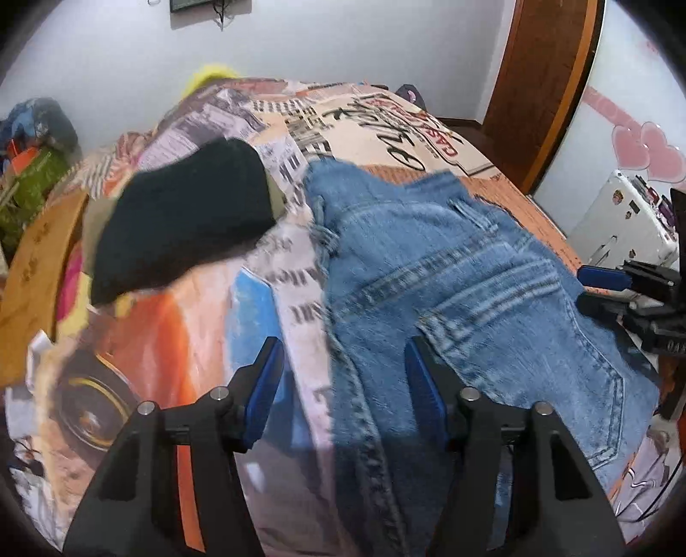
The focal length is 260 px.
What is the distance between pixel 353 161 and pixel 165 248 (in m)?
0.25

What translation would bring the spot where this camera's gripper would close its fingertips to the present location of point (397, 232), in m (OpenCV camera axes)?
(0.030, -0.059, 0.012)

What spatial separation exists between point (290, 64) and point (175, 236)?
1.43 meters

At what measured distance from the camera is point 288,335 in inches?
6.59

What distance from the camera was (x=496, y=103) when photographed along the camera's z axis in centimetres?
157.6

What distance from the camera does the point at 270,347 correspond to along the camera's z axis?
10.5 cm

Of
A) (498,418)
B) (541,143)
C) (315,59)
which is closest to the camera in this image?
(498,418)

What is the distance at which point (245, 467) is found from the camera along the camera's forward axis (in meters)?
0.10

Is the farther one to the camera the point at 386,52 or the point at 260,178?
the point at 386,52

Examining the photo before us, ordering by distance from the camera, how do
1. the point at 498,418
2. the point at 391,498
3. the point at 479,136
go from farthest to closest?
the point at 479,136 → the point at 391,498 → the point at 498,418

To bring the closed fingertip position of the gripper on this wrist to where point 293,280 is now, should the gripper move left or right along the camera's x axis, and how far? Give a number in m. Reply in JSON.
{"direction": "left", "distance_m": 0.037}

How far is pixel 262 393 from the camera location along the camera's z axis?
8.3cm

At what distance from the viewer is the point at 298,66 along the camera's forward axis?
1.12 m

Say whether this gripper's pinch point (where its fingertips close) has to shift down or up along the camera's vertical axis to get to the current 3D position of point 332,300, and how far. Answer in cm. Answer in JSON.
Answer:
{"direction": "up", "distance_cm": 2.1}

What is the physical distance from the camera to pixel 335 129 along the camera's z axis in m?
0.37

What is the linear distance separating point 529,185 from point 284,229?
1.47 m

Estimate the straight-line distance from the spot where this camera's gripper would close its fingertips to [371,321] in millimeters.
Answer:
19

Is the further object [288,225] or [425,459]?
[288,225]

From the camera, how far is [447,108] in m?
1.71

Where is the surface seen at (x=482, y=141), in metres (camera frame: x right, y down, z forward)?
(1.151, -1.117, 1.756)

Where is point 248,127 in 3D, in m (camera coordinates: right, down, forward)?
(-0.196, -0.306, 0.453)

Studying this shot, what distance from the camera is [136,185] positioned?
0.28m

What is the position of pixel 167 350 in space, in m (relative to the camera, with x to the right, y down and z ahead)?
(-0.154, 0.065, 0.186)

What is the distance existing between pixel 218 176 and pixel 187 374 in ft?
0.74

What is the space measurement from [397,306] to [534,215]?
40.3 centimetres

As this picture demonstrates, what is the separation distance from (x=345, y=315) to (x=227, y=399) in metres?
0.08

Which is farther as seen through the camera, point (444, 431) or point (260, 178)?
point (260, 178)
